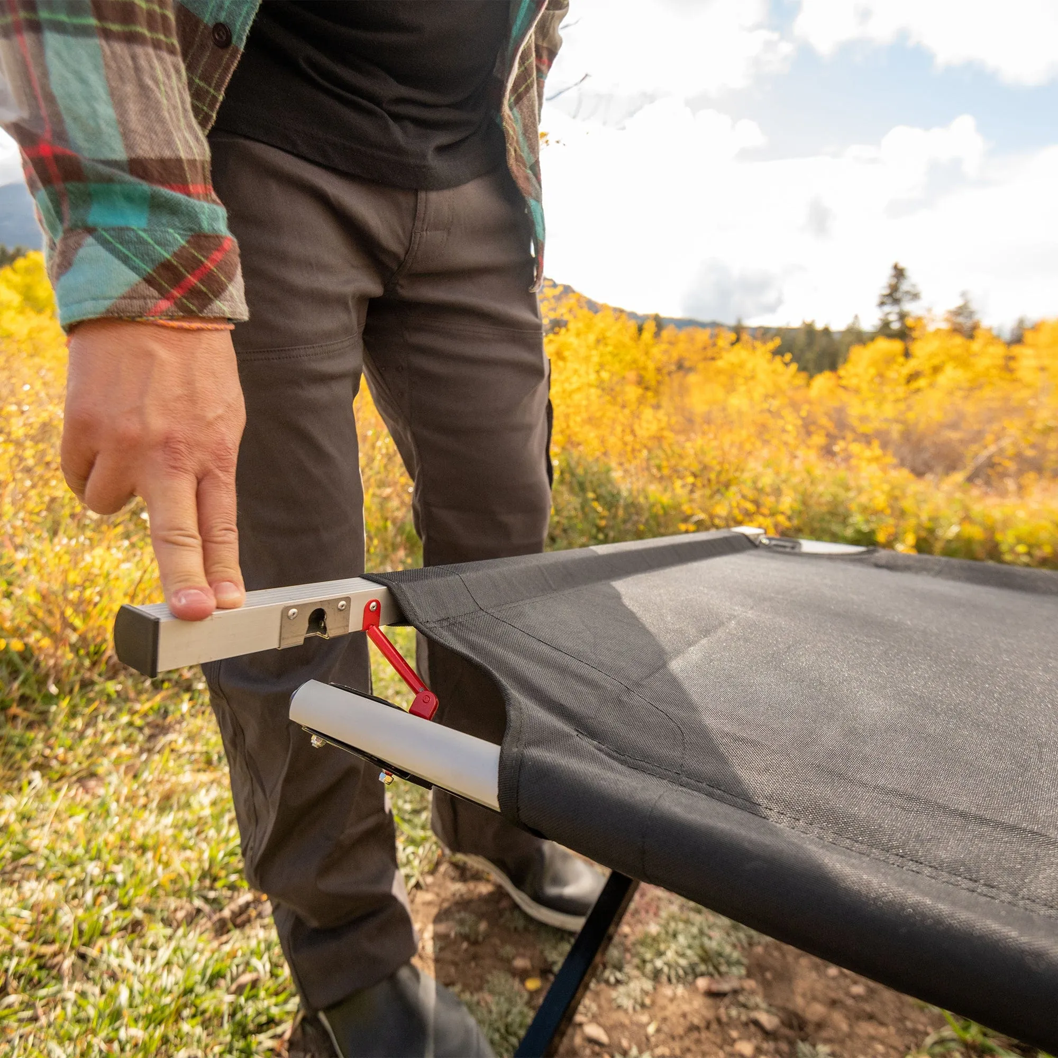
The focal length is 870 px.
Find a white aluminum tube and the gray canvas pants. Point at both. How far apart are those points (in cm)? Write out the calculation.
White aluminum tube: pixel (402, 740), depth ≈ 62.3 cm
Gray canvas pants: pixel (308, 508), depth ≈ 84.3 cm
Gap in the image plane ≈ 21.1 cm
Depth gap = 84.3 - 62.3 = 22.0 cm
Straight-line distance = sqrt(gap in the image plane^2 + depth gap^2) = sqrt(21.1^2 + 22.0^2) = 30.5 cm
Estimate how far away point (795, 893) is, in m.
0.485
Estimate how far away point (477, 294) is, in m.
0.978
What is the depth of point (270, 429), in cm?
80.4
